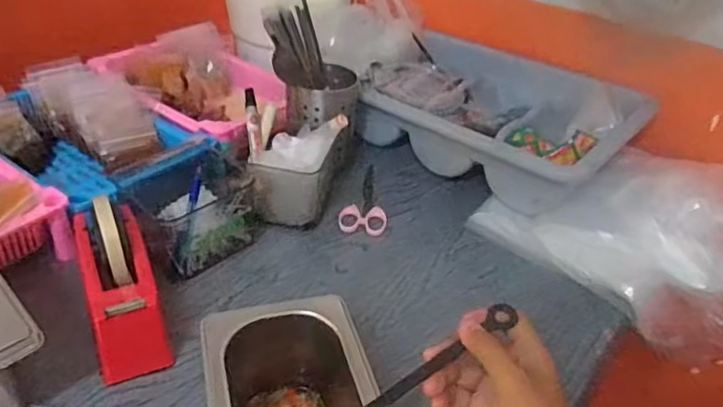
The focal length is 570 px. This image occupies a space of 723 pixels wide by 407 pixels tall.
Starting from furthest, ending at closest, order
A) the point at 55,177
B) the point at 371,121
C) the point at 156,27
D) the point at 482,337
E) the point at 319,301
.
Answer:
the point at 156,27
the point at 371,121
the point at 55,177
the point at 319,301
the point at 482,337

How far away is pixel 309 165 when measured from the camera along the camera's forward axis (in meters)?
0.631

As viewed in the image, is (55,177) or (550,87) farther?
(550,87)

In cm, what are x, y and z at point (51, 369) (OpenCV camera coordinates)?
(-30.3, 16.2, 55.5)

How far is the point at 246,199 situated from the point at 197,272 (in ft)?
0.306

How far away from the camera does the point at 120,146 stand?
2.386 feet

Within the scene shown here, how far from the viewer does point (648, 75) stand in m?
0.849

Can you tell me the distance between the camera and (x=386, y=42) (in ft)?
2.964

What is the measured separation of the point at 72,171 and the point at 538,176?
0.581 meters

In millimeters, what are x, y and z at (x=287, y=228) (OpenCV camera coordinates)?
(-87, 30, 672)

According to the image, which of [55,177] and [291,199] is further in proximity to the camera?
[55,177]

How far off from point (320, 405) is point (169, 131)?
449mm

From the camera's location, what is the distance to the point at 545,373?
363mm

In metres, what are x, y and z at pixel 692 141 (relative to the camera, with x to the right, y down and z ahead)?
(0.487, -0.092, 0.834)

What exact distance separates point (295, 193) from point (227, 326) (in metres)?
0.253

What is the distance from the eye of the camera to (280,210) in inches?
25.79

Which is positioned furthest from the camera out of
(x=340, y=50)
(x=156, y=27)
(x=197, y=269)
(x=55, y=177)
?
(x=156, y=27)

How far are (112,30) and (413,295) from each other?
0.752 meters

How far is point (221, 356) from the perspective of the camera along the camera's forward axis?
0.399 meters

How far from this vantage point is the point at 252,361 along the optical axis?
0.475m

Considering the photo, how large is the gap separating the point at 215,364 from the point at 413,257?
31.1cm

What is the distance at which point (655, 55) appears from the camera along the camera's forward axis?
0.822 m

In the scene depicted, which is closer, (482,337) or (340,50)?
(482,337)
